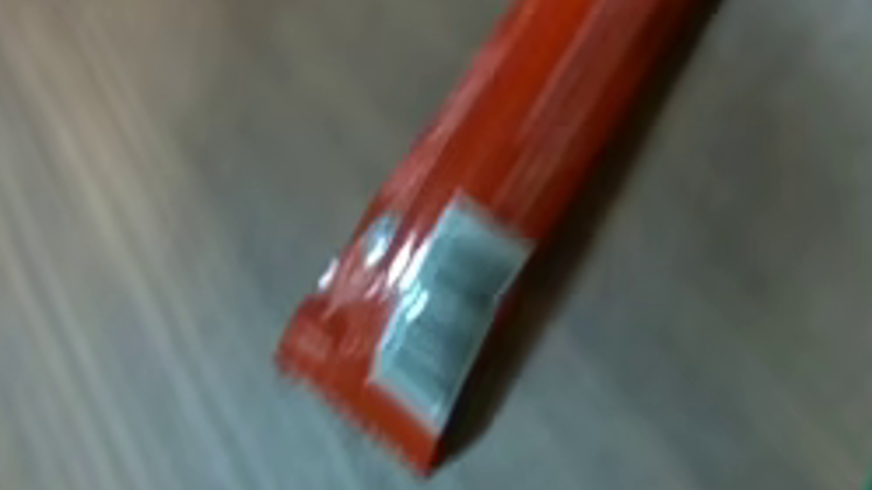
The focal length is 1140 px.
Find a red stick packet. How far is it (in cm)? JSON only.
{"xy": [390, 327], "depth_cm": 17.9}
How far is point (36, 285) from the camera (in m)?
0.26
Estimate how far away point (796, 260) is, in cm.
15.4
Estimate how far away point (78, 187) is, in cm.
25.7
